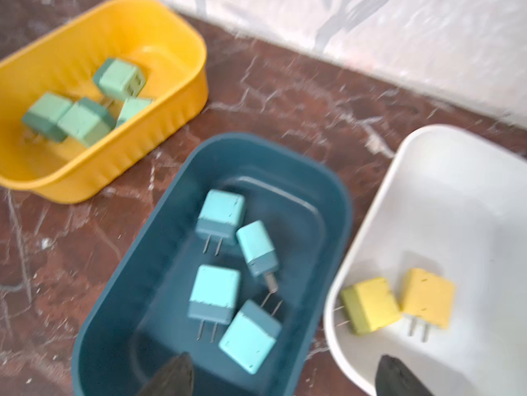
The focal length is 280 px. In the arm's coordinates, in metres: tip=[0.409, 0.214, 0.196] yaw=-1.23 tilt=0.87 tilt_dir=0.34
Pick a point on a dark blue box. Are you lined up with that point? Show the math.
Dark blue box: pixel (101, 368)
Where the gripper would land, going straight down: (283, 350)
Offset right in the image ~ -0.147 m
Offset up in the image ~ -0.013 m
Image right, in the arm's axes = (cos(yaw), sin(yaw)) = (cos(-1.23), sin(-1.23)) = (0.334, -0.942)
Image up, in the arm's axes = (-sin(yaw), cos(yaw)) = (0.942, 0.334)
Move = offset right * image right + offset up * image up = -0.147 * (0.334, -0.942) + (-0.013) * (0.942, 0.334) = (-0.061, 0.134) m
Target = tip + move = (0.409, 0.214) + (-0.061, 0.134) = (0.348, 0.348) m
Length of the move = sqrt((-0.061)**2 + 0.134**2) = 0.147 m
Lined up (within 0.02 m)? 0.147 >= 0.02, so no
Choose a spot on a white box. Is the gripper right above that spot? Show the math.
White box: pixel (453, 153)
Where the gripper would land, going straight down: (283, 350)
Offset right in the image ~ 0.180 m
Offset up in the image ~ 0.179 m
Image right, in the arm's axes = (cos(yaw), sin(yaw)) = (cos(-1.23), sin(-1.23)) = (0.334, -0.942)
Image up, in the arm's axes = (-sin(yaw), cos(yaw)) = (0.942, 0.334)
Move = offset right * image right + offset up * image up = 0.180 * (0.334, -0.942) + 0.179 * (0.942, 0.334) = (0.229, -0.110) m
Target = tip + move = (0.409, 0.214) + (0.229, -0.110) = (0.638, 0.104) m
Length of the move = sqrt(0.229**2 + (-0.110)**2) = 0.254 m
Lined up (within 0.02 m)? 0.254 >= 0.02, so no
